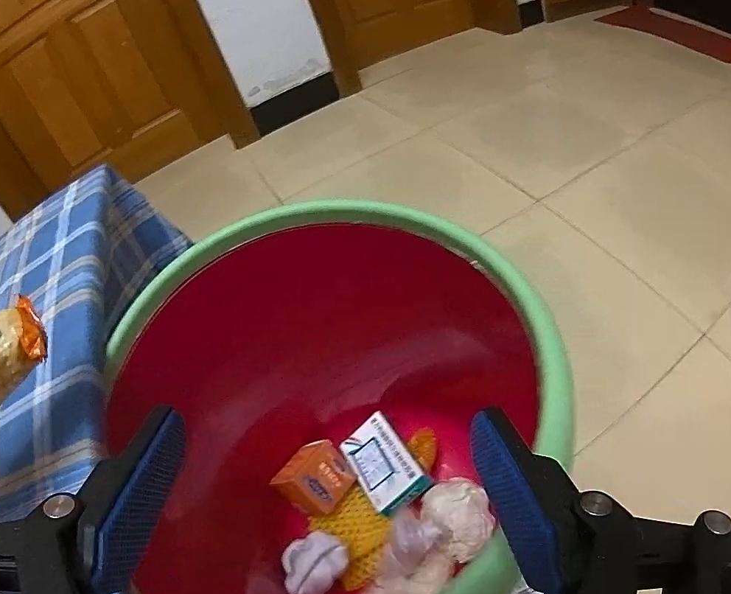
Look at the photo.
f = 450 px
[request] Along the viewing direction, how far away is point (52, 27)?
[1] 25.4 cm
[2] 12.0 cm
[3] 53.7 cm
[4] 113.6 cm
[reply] 4
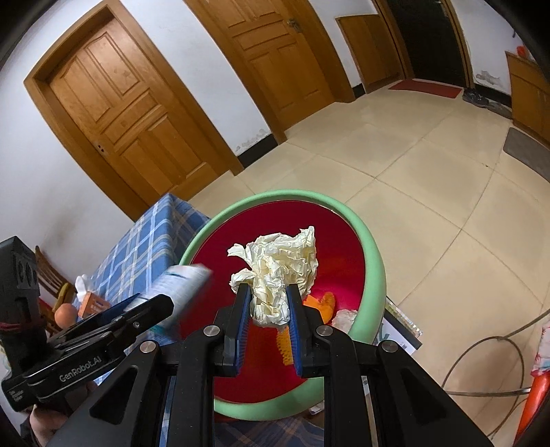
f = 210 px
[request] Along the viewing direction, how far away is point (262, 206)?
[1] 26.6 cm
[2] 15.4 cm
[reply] 1
